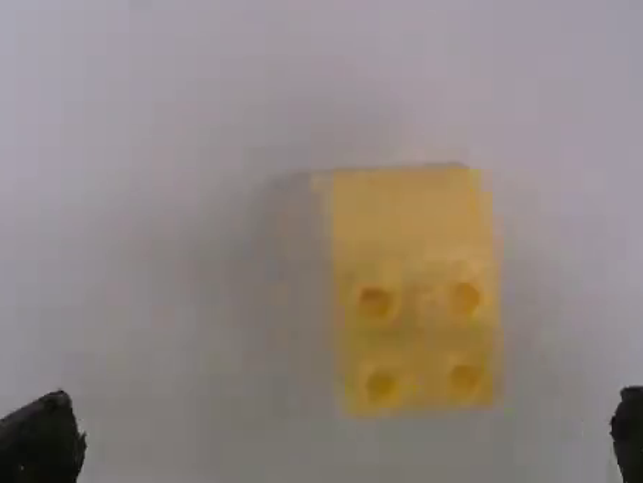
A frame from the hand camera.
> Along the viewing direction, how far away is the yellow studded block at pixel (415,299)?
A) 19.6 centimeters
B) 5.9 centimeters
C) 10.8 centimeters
C
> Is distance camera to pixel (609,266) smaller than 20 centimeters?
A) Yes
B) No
A
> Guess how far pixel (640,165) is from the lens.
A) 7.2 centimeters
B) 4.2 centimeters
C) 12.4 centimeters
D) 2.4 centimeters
C
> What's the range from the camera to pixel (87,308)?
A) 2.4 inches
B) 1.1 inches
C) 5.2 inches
C
